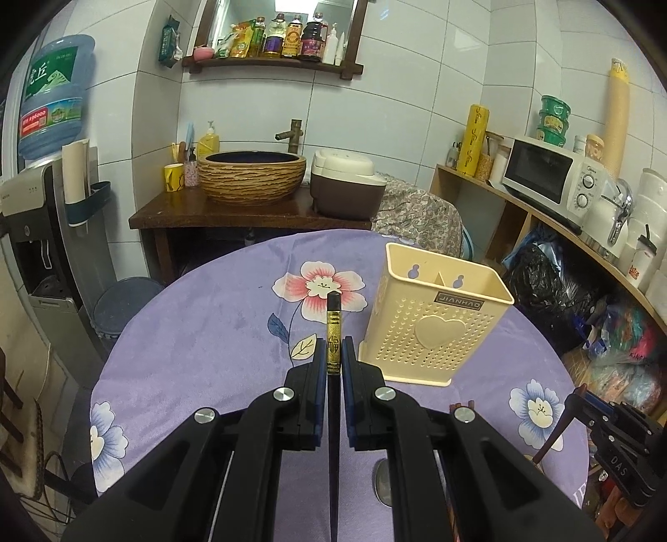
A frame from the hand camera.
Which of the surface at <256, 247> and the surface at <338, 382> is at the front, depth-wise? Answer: surface at <338, 382>
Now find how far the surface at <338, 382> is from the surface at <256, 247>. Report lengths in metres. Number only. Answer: 0.437
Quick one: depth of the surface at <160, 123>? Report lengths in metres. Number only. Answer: 0.663
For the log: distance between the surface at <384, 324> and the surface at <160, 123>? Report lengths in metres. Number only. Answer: 1.040
